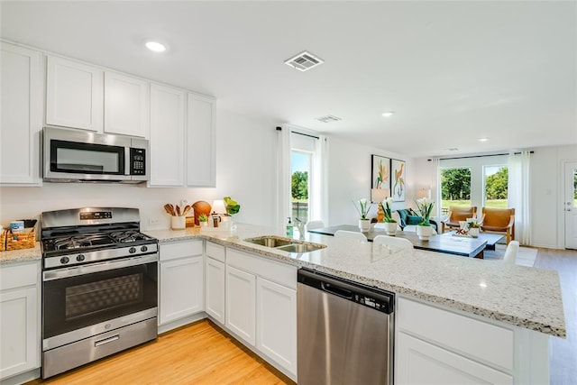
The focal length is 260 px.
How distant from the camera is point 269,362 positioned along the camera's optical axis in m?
2.01

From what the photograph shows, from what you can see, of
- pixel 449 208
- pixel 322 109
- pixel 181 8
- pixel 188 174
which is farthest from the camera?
pixel 449 208

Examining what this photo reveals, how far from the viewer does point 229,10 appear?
158cm

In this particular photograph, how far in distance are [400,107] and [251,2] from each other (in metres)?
2.50

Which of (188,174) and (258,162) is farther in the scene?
(258,162)

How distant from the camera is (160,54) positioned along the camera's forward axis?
2.11 meters

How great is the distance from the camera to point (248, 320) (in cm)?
210

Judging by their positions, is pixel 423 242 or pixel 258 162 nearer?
pixel 423 242

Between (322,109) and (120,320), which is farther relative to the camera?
(322,109)

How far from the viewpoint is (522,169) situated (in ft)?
21.4

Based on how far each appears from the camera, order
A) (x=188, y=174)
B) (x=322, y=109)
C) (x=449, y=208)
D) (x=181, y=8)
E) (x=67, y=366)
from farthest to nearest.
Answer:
(x=449, y=208)
(x=322, y=109)
(x=188, y=174)
(x=67, y=366)
(x=181, y=8)

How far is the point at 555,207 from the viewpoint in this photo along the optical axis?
625 cm

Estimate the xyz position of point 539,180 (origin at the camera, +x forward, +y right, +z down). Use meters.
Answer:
(6.43, 6.14, -0.29)

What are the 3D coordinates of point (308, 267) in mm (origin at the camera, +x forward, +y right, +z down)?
(1623, 125, 462)

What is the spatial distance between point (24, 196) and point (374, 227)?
415 cm

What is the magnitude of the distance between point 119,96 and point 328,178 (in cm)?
366

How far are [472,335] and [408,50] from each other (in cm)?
194

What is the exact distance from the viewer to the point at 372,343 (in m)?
1.32

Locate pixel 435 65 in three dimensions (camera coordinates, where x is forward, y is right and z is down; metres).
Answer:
(2.25, 1.25, -1.09)

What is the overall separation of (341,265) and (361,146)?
504cm

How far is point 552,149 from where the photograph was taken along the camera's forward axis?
6.30 m

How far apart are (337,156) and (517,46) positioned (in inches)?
142

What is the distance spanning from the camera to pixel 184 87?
2766 millimetres
